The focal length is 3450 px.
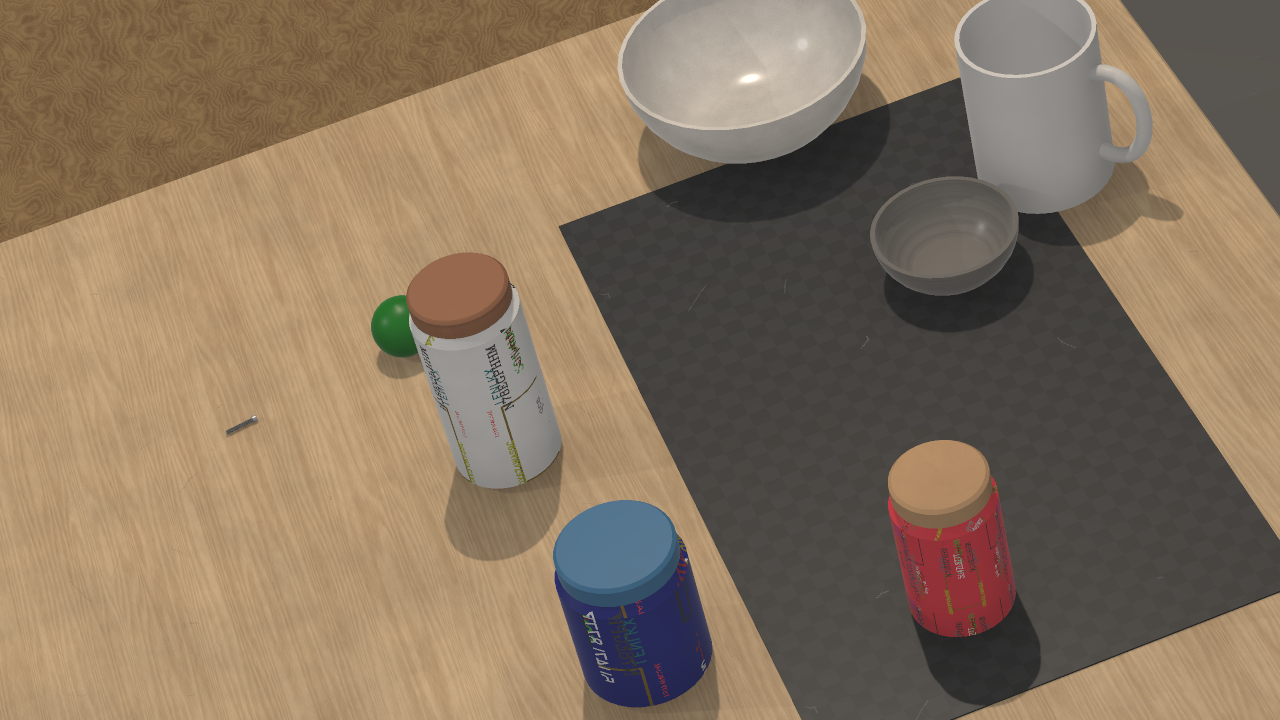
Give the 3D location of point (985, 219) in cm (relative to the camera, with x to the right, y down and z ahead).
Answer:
(21.7, -8.8, 217.2)

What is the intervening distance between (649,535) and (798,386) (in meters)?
0.239

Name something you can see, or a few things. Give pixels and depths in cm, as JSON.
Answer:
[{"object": "ball", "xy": [393, 328], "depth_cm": 218.2}, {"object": "jar", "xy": [483, 370], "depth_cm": 203.1}]

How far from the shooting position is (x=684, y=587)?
75.44 inches

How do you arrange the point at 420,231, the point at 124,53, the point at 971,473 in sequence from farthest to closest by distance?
the point at 124,53 → the point at 420,231 → the point at 971,473

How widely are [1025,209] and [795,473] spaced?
253 millimetres

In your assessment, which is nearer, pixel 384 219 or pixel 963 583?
pixel 963 583

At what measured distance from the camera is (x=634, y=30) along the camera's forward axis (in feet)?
7.534

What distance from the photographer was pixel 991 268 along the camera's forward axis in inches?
83.34

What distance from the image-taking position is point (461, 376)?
2.034 meters

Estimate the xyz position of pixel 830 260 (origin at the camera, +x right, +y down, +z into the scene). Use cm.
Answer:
(12.1, -6.3, 219.4)

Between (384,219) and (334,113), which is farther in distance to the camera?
(334,113)

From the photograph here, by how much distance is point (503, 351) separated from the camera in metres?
2.030

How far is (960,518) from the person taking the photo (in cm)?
188.0

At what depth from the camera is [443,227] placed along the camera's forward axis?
229.3 cm

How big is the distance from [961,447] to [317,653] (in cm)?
41.1

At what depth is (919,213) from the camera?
7.158ft

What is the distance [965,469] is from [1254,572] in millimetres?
184
